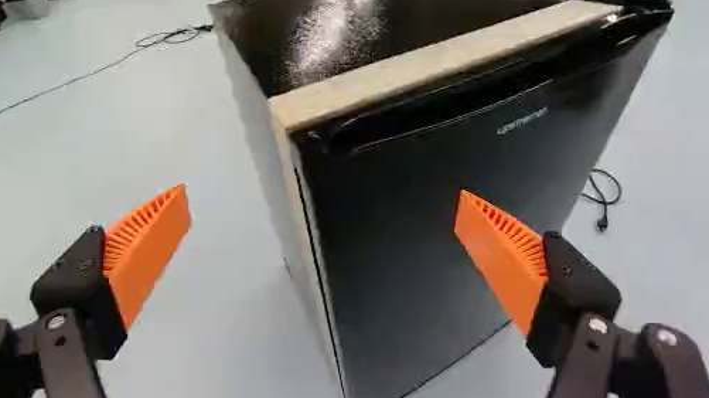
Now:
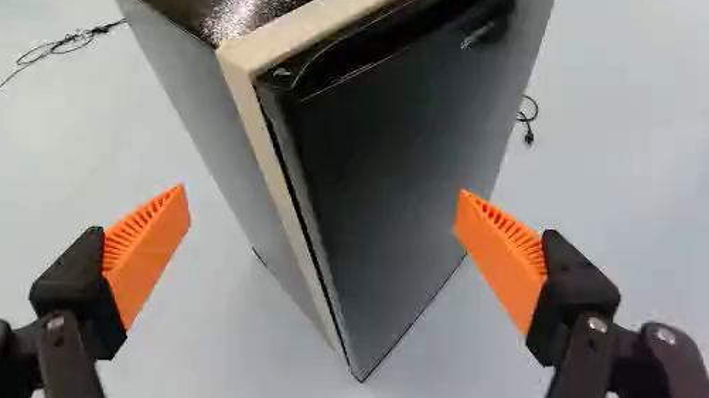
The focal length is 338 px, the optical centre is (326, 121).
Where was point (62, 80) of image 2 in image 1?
[165, 66]
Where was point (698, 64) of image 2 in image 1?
out of view
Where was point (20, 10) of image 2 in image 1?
[147, 0]
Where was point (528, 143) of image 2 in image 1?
[600, 229]
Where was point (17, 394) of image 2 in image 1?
on the gripper
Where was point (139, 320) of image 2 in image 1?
[172, 296]
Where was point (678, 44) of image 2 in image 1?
out of view
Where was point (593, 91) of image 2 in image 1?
[695, 187]
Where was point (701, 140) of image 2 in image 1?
out of view
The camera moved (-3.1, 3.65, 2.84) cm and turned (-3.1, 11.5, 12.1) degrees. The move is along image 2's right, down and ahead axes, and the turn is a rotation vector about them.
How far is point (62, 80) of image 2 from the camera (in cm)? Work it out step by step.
Same point in image 1: (165, 66)
Lens distortion: small
Corrected for the turn = (165, 66) rotated by (3.1, -11.5, -12.1) degrees = (58, 86)
Disparity in y = 86 - 80 = 6 px, too small to triangulate
Estimated depth ≈ 191.3 cm
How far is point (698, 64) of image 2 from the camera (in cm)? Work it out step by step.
Same point in image 1: out of view, so can't triangulate
Estimated depth ≈ 136.2 cm
